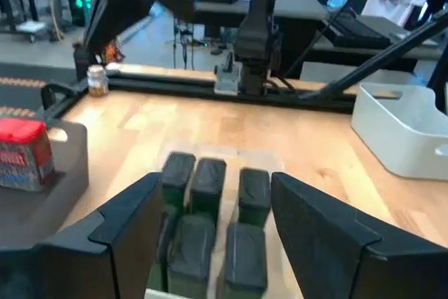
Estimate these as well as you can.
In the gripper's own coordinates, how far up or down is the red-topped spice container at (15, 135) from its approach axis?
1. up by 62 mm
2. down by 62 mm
2. down by 62 mm

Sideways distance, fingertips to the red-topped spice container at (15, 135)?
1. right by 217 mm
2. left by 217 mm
2. left by 217 mm

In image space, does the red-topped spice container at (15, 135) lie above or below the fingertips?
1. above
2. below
1. above

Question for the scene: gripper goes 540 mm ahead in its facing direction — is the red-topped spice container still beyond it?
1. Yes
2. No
2. No

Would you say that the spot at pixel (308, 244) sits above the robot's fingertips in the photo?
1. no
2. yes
1. no

